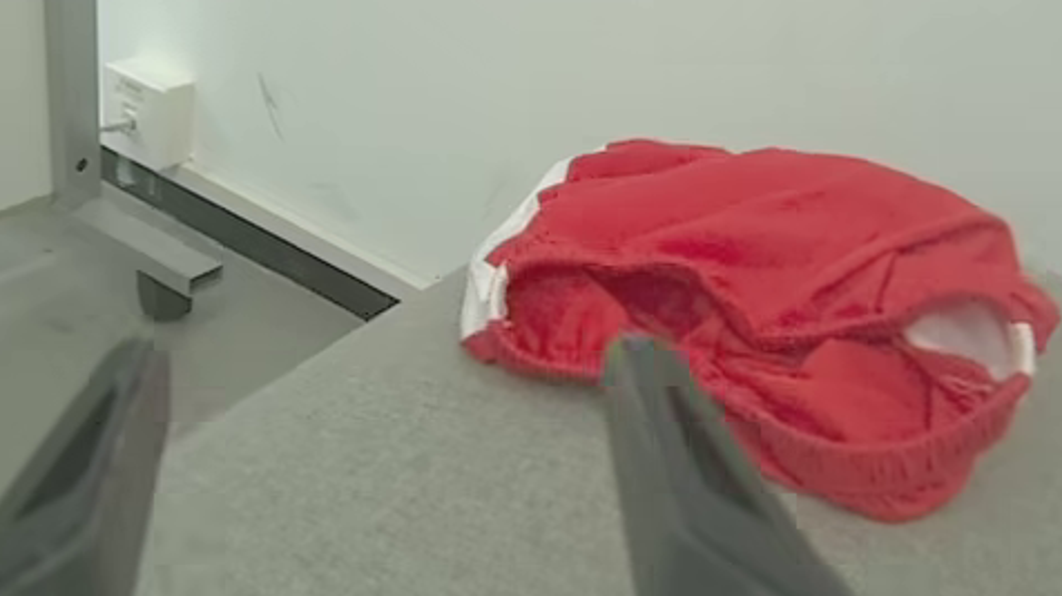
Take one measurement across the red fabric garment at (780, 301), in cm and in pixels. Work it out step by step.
Real span ≈ 18.0 cm
Opposite edges: (536, 201), (1021, 401)
Span in the image = √((1021 − 536)² + (401 − 201)²) = 525 px
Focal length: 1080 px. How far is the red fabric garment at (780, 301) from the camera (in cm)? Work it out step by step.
Distance = focal length × real span ÷ span in the image = 1080 × 18.0 ÷ 525 = 37.0 cm
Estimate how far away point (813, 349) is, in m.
0.35
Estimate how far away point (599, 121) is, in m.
0.79
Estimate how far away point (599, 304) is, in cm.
36.7
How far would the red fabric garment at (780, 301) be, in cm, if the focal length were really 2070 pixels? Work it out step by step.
Distance = focal length × real span ÷ span in the image = 2070 × 18.0 ÷ 525 = 71.0 cm
